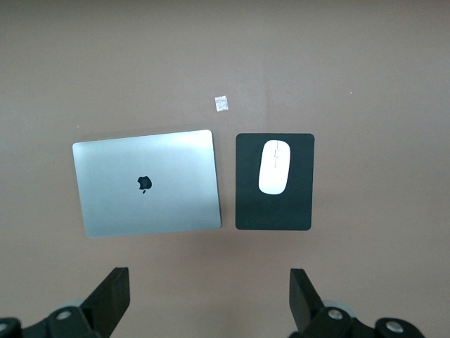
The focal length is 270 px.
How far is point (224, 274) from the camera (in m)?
0.61
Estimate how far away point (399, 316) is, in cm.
60.1
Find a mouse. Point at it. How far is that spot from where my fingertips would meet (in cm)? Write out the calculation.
Where the fingertips would meet: pixel (210, 275), depth ≈ 16.4 cm
Mouse: pixel (275, 158), depth ≈ 57.3 cm
Ahead = object depth − fingertip depth = 57.3 − 16.4 = 40.9 cm
Right of the fingertips ≈ 11.3 cm
Down from the fingertips ≈ -9.2 cm
Total distance = √(ahead² + right² + down²) = √(40.9² + 11.3² + (-9.2)²) = 43.4 cm
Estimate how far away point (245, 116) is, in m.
0.57
